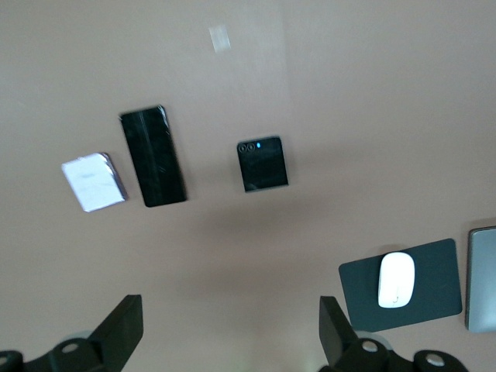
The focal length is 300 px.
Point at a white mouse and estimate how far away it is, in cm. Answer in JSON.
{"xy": [397, 277], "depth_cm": 51.6}
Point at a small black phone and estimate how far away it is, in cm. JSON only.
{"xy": [147, 129], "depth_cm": 46.6}
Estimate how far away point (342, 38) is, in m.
0.43
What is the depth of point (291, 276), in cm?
54.2
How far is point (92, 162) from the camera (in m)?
0.47
